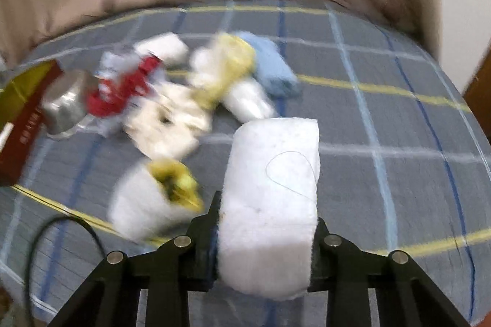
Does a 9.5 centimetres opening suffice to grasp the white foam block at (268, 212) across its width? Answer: yes
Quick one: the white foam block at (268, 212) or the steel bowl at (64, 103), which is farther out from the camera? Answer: steel bowl
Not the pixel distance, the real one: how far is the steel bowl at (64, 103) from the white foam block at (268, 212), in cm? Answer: 30.2
